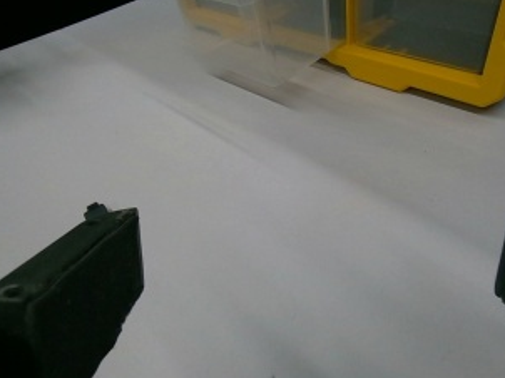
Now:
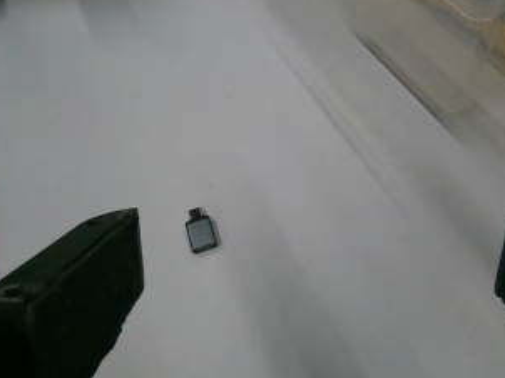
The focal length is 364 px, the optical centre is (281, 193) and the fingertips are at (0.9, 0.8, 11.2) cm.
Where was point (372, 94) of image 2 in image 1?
[227, 102]
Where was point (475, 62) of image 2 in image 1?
[270, 56]
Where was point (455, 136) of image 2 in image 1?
[293, 109]
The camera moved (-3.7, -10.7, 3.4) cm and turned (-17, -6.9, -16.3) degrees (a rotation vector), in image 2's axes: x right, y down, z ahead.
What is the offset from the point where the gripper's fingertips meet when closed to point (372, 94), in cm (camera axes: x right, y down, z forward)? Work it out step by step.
In image 1: (227, 102)
Lens distortion: small
With the camera's turn undone = (227, 102) rotated by (17, 6.9, 16.3) degrees = (315, -31)
Shift in y = -31 - 94 = -125 px
Pixels from centre = -31 - 193 = -224 px
Depth = (focal length · move down - pixels from centre · move ahead) / shift = (364 · (-10.7) - (-224) · 3.4) / (-125) = (-3894.8 - (-761.6)) / (-125) = -3133.2 / (-125) = 25.1 cm
Right of the camera = (x - centre x) · depth / focal length = (372 - 281) · 25.1 / 364 = 6.3 cm
Down from the camera = (y - centre y) · depth / focal length = (94 - 193) · 25.1 / 364 = -6.8 cm
From the fingertips = (right, down, depth) - fingertips = (6.3, -6.8, 25.1) - (0.9, 0.8, 11.2) = (5.4, -7.6, 13.9) cm
Between the fingers? no
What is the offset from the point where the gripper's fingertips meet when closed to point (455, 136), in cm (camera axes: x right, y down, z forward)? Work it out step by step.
In image 1: (293, 109)
Lens distortion: small
With the camera's turn undone = (293, 109) rotated by (17, 6.9, 16.3) degrees = (385, -3)
Shift in y = -3 - 136 = -139 px
Pixels from centre = -3 - 193 = -196 px
Depth = (focal length · move down - pixels from centre · move ahead) / shift = (364 · (-10.7) - (-196) · 3.4) / (-139) = (-3894.8 - (-666.4)) / (-139) = -3228.4 / (-139) = 23.2 cm
Right of the camera = (x - centre x) · depth / focal length = (455 - 281) · 23.2 / 364 = 11.1 cm
Down from the camera = (y - centre y) · depth / focal length = (136 - 193) · 23.2 / 364 = -3.6 cm
From the fingertips = (right, down, depth) - fingertips = (11.1, -3.6, 23.2) - (0.9, 0.8, 11.2) = (10.2, -4.4, 12.0) cm
Between the fingers? no
